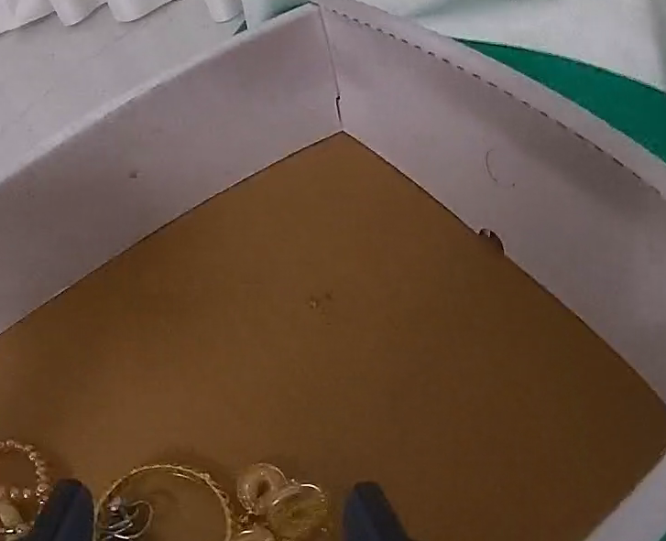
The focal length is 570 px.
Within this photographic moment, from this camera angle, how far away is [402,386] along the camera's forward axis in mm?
259

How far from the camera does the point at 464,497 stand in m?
0.221

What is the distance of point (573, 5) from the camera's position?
1.263 ft

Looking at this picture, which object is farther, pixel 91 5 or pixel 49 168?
pixel 91 5

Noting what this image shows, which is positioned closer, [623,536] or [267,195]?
[623,536]

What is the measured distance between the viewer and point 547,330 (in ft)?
0.877

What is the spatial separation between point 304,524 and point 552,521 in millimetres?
107

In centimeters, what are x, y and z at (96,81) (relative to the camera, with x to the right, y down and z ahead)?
(-24.3, -21.1, 54.7)

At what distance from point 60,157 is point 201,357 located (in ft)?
0.435

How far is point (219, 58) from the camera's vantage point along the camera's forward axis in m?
0.300

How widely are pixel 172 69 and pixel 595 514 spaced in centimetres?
30.5

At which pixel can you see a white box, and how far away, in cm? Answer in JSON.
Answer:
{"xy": [79, 221], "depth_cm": 30.5}

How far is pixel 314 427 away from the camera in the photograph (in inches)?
9.86

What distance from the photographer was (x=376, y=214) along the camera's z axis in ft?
1.084

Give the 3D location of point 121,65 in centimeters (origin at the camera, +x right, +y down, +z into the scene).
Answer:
(-22.0, -23.1, 56.0)

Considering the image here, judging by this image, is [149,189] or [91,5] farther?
[91,5]

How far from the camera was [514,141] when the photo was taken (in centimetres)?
24.8

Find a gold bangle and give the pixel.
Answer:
(166, 533)

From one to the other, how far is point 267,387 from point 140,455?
7.0 cm
